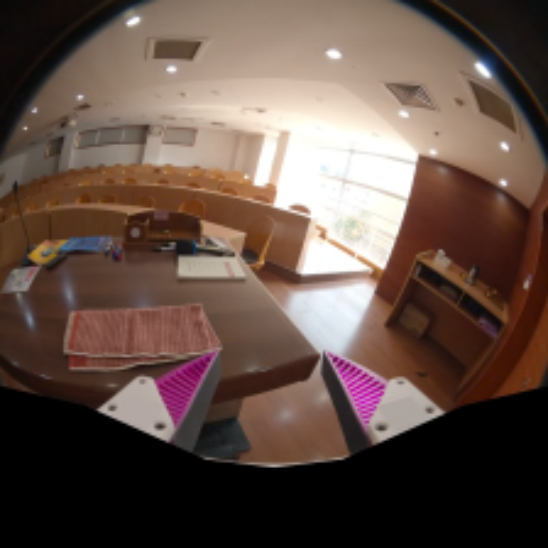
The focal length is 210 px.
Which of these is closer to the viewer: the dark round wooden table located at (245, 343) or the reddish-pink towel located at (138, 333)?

the reddish-pink towel

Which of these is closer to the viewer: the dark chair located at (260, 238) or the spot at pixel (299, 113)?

the dark chair located at (260, 238)

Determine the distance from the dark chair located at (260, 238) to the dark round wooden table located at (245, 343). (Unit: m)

2.056 meters

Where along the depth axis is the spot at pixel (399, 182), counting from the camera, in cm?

350.6 centimeters

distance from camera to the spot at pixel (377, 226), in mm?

4162 millimeters

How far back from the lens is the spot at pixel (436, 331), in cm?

246.1 centimeters

